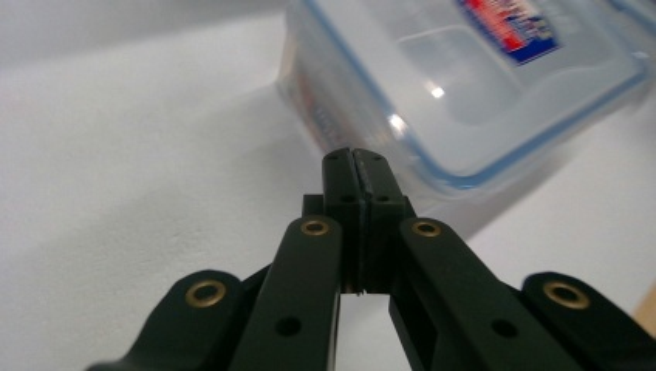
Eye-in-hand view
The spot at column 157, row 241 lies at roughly 14.1 cm from the camera.
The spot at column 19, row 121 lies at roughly 14.5 cm from the camera.
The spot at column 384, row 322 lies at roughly 15.4 cm from the camera.
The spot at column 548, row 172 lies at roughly 23.1 cm from the camera.
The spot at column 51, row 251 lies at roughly 12.9 cm from the camera.
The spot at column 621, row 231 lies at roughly 22.9 cm from the camera.
